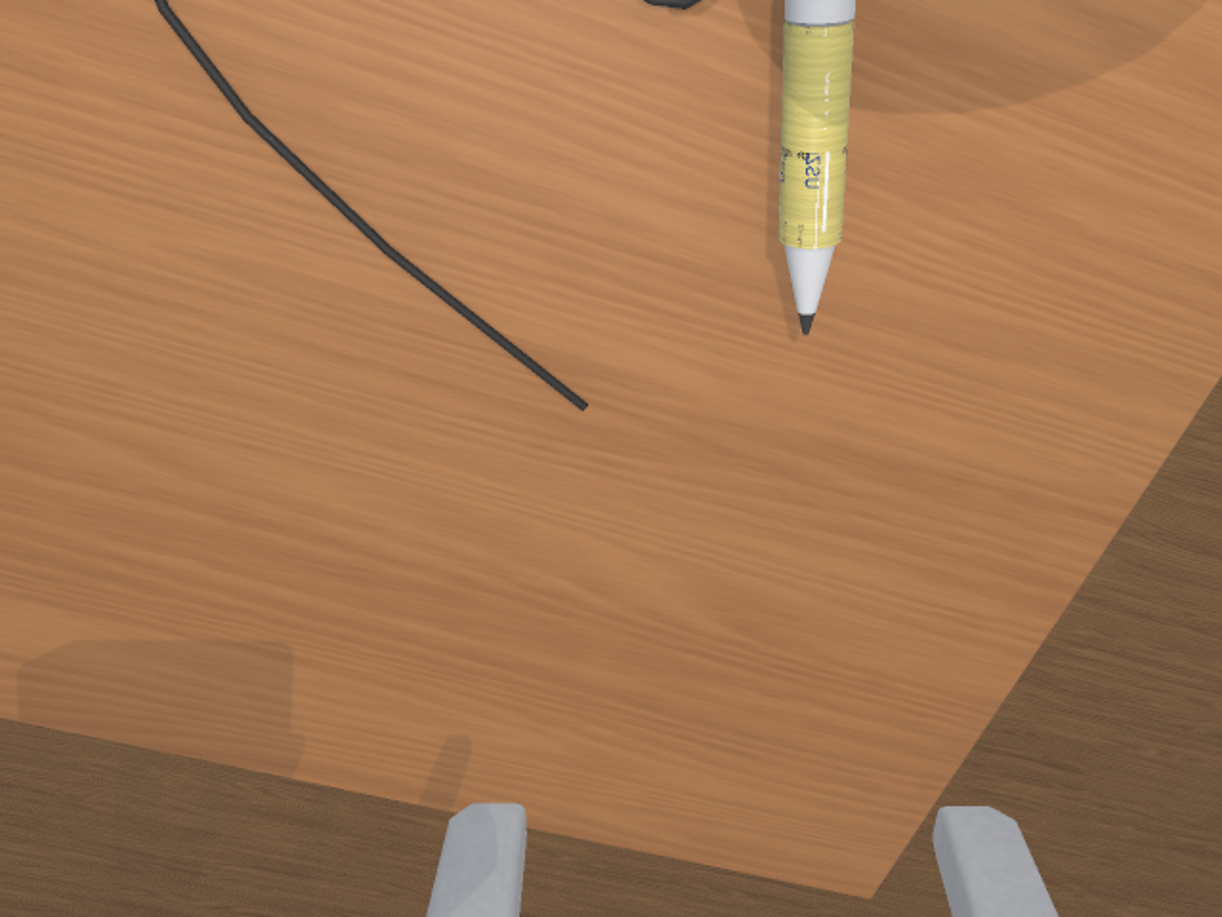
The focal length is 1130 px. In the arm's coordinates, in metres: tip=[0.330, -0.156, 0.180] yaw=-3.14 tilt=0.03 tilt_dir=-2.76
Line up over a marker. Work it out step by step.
Marker: at (814, 142)
Going straight down, the gripper lands at: (634, 115)
Gap right in the image: about 0.048 m
Gap up in the image: about -0.003 m
Image right, in the arm's axes = (cos(yaw), sin(yaw)) = (cos(-3.14), sin(-3.14)) = (-1.000, -0.002)
Image up, in the arm's axes = (-sin(yaw), cos(yaw)) = (0.002, -1.000)
Move = gap right * image right + gap up * image up = 0.048 * (-1.000, -0.002) + (-0.003) * (0.002, -1.000) = (-0.048, 0.003) m
Goal = tip + move = (0.330, -0.156) + (-0.048, 0.003) = (0.282, -0.153) m
Length of the move = sqrt((-0.048)^2 + 0.003^2) = 0.048 m
Lined up before moving (within 0.02 m)? 0.048 >= 0.02, so no
